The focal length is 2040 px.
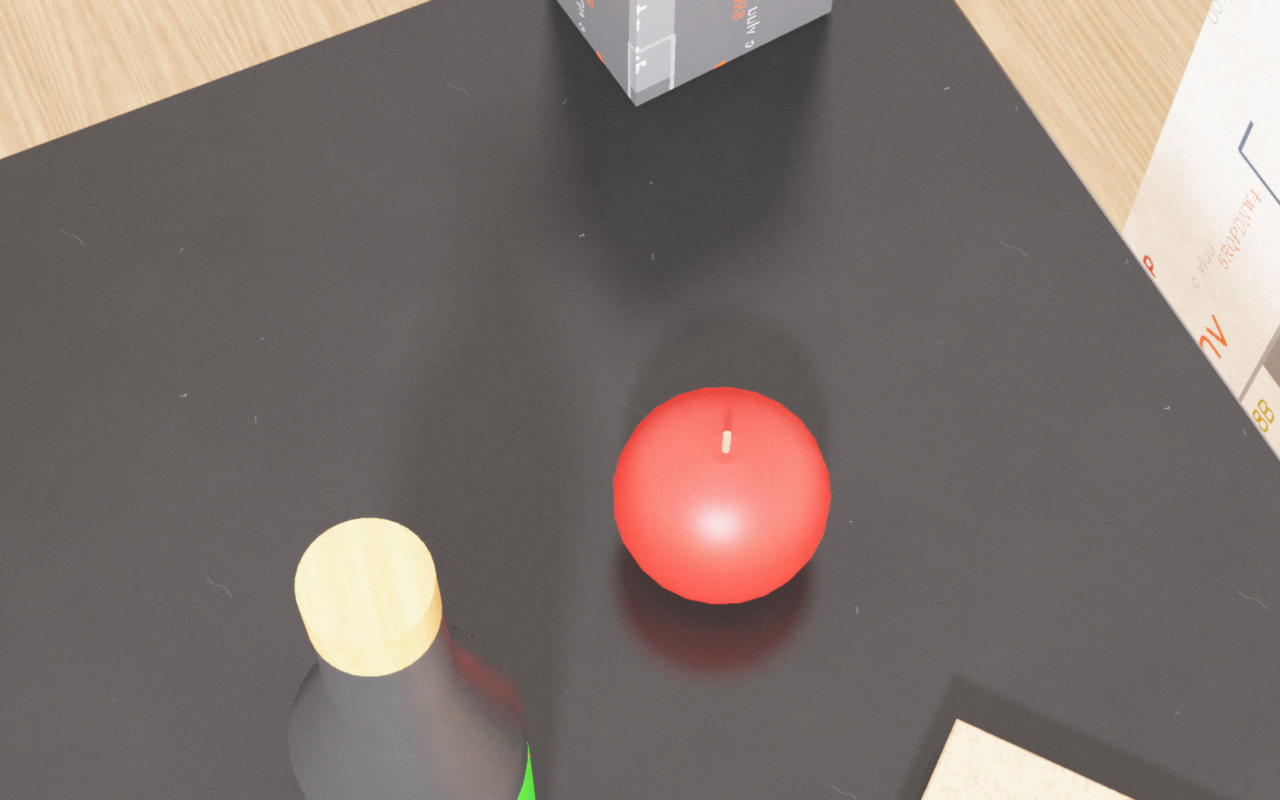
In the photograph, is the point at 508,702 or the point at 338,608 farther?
the point at 508,702

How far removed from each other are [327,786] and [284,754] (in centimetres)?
16.5

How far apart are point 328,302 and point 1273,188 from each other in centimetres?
62.6

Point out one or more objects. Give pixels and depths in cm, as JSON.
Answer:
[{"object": "bottle", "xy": [398, 681], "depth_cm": 45.0}]

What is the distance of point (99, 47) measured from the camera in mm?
1856

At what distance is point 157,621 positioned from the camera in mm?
678

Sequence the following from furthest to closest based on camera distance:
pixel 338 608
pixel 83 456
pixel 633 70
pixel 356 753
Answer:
1. pixel 633 70
2. pixel 83 456
3. pixel 356 753
4. pixel 338 608

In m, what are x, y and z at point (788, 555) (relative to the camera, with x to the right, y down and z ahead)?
(0.047, 0.049, 0.643)

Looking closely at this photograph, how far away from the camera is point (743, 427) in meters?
0.642

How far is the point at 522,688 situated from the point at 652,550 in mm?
68

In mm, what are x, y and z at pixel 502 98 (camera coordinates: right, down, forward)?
(-53, -116, 782)

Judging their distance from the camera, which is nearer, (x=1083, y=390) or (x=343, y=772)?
(x=343, y=772)

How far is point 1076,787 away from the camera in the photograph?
0.629 m

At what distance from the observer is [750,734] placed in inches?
26.02

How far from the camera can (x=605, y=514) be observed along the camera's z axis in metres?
0.698

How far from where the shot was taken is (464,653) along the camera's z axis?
0.492 m

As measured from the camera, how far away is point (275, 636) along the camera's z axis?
67.6cm

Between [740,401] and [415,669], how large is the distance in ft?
0.738
